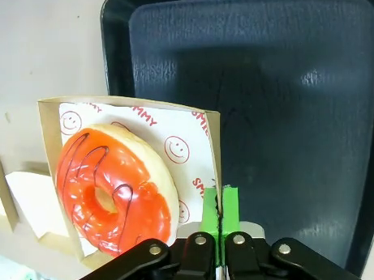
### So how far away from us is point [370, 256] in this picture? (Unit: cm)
30.9 centimeters

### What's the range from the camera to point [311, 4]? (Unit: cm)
23.1 centimeters

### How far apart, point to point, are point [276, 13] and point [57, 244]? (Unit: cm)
46.7 centimeters

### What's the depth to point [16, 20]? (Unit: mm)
335 millimeters

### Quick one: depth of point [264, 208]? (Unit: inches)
12.6 inches

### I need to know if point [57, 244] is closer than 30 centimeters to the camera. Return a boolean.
false

